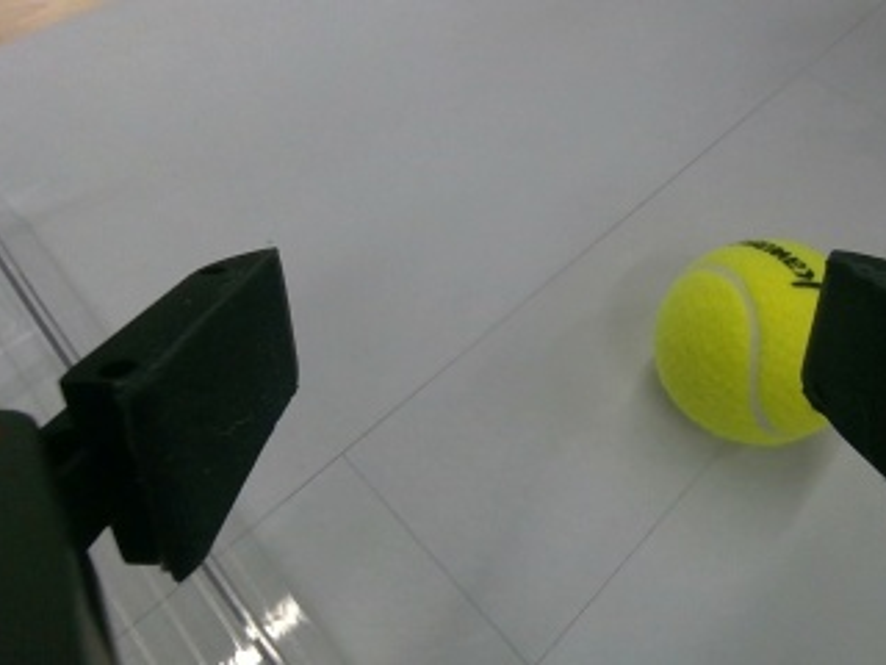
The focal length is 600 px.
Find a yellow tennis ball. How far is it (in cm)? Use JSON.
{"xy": [735, 325], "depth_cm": 17.6}
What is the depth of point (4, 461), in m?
0.06
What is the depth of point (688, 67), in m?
0.33
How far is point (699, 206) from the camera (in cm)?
27.6
